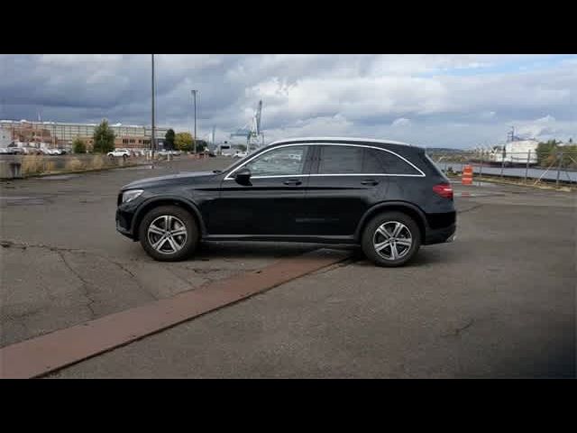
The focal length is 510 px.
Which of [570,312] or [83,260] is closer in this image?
[570,312]

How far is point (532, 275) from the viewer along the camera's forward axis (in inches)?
264

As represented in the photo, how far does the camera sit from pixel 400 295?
568 centimetres

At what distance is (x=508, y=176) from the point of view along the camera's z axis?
30.8m

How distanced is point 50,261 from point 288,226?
3186 millimetres

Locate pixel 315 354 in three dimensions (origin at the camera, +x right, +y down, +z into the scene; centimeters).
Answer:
(21, 106, 398)

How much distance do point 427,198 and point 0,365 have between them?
5.37 meters

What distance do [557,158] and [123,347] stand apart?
26.2m

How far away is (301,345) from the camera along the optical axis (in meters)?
4.14

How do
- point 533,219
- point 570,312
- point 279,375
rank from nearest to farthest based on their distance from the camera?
1. point 279,375
2. point 570,312
3. point 533,219

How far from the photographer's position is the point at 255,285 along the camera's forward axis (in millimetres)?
5906

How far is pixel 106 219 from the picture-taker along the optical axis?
11.0 meters

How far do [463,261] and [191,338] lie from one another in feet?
15.5

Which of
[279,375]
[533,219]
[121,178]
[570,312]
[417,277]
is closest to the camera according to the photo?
[279,375]

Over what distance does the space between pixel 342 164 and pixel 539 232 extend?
5.43 m

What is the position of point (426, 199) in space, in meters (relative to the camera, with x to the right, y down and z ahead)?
(1.89, -0.23, 7.04)

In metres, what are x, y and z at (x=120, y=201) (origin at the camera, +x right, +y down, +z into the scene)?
(-2.37, -0.21, 7.25)

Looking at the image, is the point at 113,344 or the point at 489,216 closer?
the point at 113,344

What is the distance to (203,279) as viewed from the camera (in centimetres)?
619

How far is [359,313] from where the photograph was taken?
16.4 feet

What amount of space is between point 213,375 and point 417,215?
4323mm

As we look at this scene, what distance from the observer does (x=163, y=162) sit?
183ft

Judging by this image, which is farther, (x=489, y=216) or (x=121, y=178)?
(x=121, y=178)
